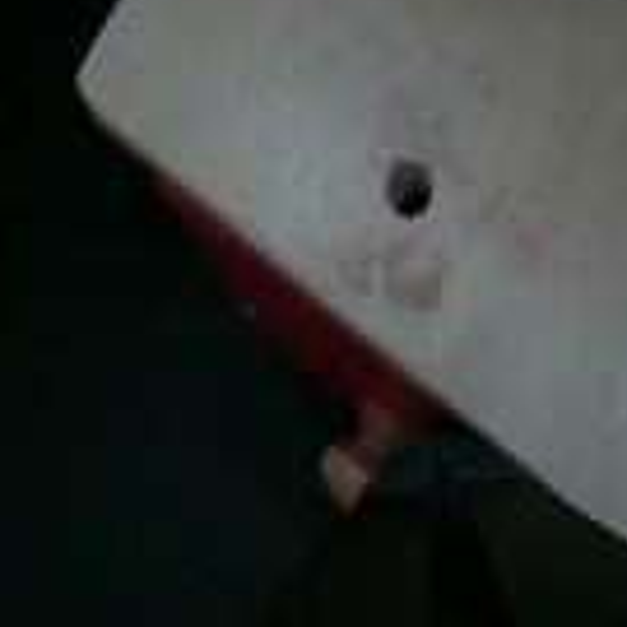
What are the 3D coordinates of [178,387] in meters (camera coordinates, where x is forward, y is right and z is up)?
(0.249, -0.044, -0.019)

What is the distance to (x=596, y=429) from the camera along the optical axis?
108 mm

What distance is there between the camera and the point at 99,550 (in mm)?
241

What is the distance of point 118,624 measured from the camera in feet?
0.764

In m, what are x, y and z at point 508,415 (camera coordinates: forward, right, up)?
(0.112, 0.031, -0.012)

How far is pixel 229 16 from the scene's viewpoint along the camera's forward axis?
14.4 centimetres

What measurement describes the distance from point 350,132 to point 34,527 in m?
0.171

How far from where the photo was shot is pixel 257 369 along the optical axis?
24.3cm

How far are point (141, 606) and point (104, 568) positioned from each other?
0.016 m

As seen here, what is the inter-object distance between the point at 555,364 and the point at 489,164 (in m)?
0.029

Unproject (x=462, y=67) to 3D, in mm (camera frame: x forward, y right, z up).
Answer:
(129, 26, 33)

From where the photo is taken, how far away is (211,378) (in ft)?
0.808

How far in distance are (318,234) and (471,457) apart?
0.039m

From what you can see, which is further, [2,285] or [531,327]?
[2,285]

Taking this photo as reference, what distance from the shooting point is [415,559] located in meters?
0.092

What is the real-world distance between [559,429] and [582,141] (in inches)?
1.48

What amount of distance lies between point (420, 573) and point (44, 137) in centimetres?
24.4

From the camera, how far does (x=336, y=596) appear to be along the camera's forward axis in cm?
8.5

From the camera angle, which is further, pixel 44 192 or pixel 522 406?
pixel 44 192

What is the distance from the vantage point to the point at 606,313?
112 mm

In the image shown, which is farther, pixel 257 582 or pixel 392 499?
pixel 257 582
